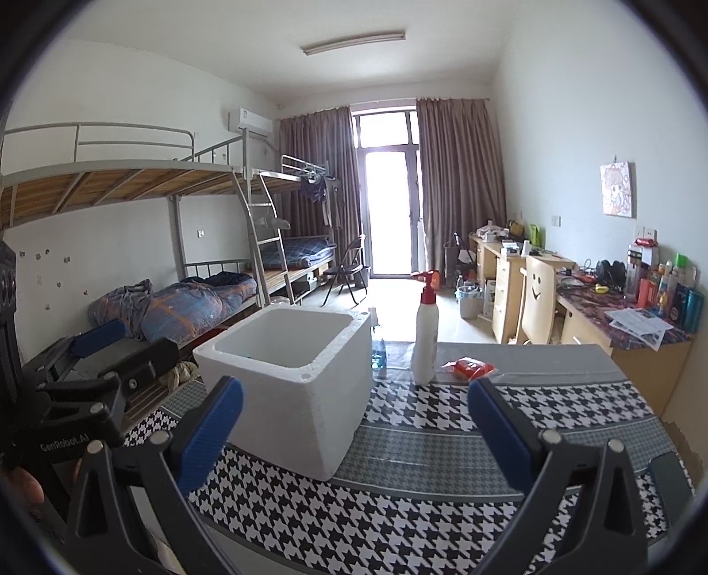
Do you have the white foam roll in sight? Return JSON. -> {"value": false}
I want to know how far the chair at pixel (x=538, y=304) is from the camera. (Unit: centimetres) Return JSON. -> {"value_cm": 103}
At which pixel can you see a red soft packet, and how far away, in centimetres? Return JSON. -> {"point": [471, 367], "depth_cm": 45}
